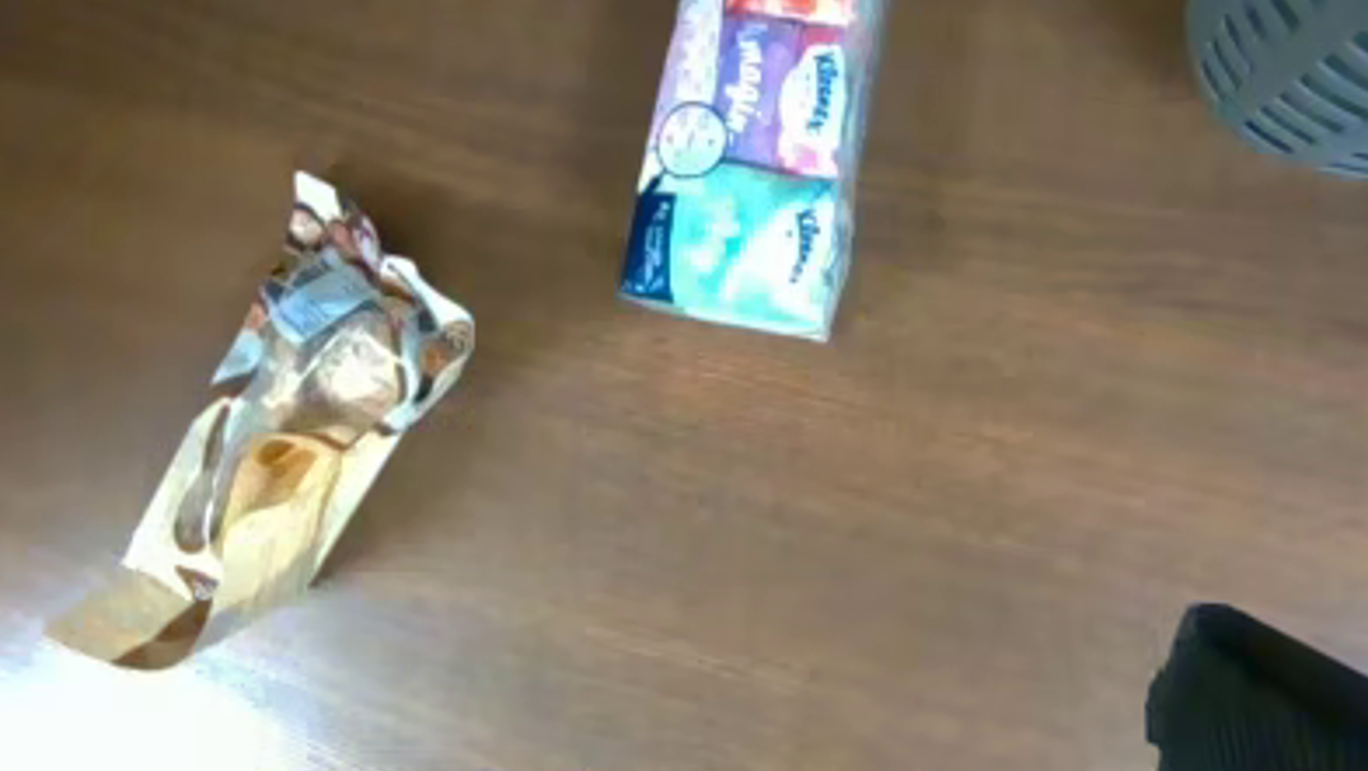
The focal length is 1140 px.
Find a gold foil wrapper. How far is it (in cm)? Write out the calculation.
Location: (350, 350)
Endpoints: (166, 663), (388, 256)
Size in pixels = sqrt((388 - 166)**2 + (663 - 256)**2) = 464 px
Real size ~ 18.2 cm
Distance = focal length * real size / size in pixels = 1140 * 18.2 / 464 = 44.7 cm
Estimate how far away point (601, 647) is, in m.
0.445
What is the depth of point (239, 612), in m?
0.426
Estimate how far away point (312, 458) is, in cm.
43.9
